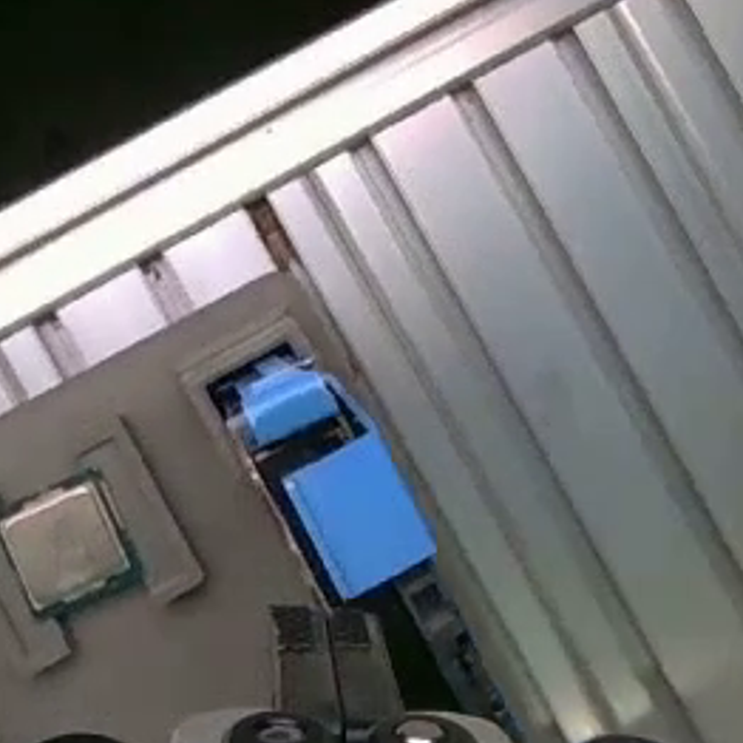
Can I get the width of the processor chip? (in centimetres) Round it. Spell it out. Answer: three centimetres
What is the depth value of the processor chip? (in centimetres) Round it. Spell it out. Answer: thirty-five centimetres
